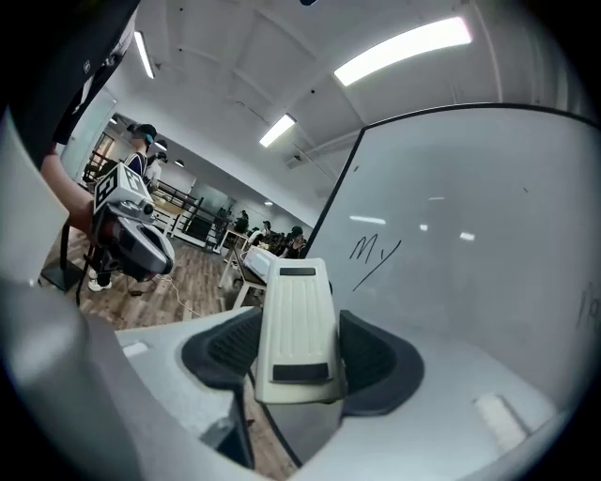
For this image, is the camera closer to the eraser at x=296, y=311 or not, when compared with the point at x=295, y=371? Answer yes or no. no
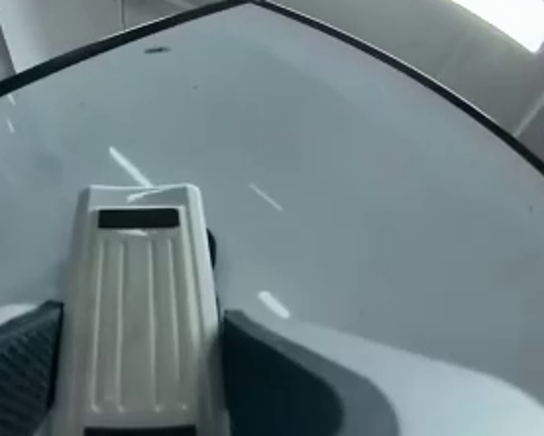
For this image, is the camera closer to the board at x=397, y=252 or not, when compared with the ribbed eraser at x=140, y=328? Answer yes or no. no
